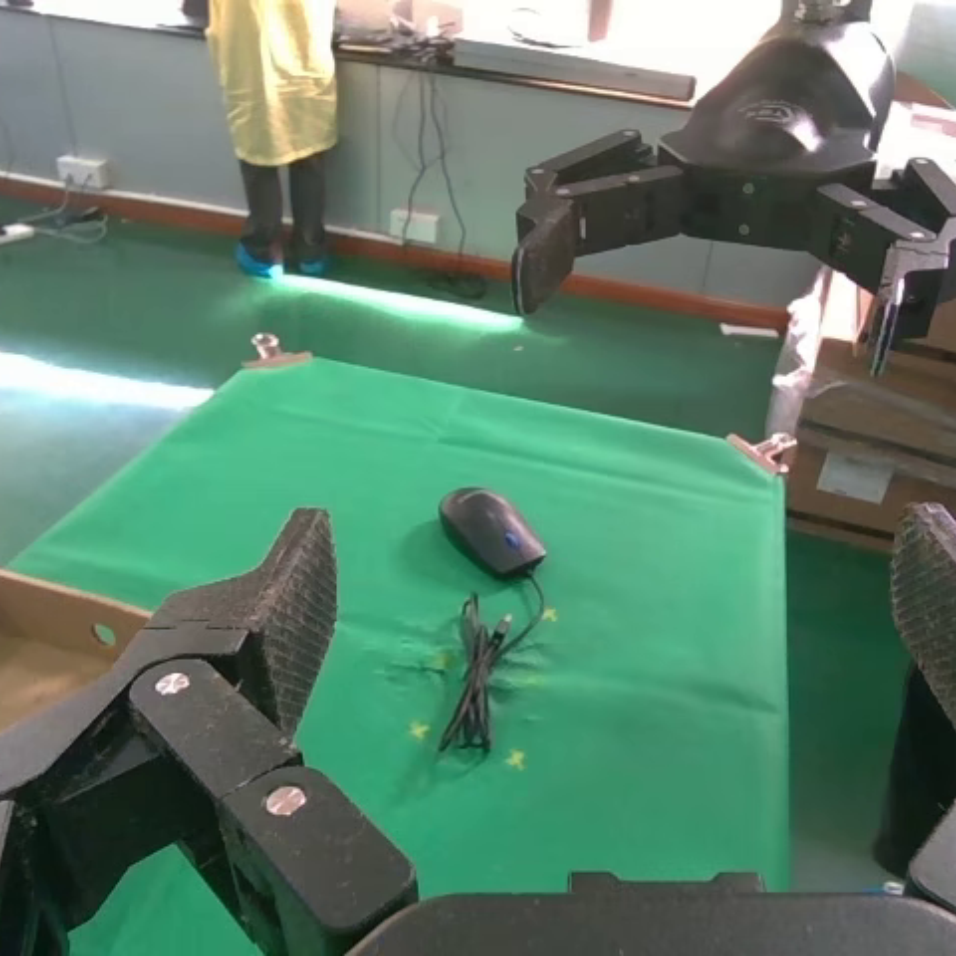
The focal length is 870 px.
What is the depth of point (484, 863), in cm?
48.6
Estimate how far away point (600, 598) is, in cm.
69.2
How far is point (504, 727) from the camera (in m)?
0.574
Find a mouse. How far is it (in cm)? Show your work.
Pixel: (494, 530)
Edge pixels: (467, 557), (516, 507)
Apparent size = sqrt((516 - 467)**2 + (557 - 507)**2) = 70 px
Physical size ~ 6.1 cm
Distance = focal length * physical size / apparent size = 870 * 6.1 / 70 = 75.8 cm
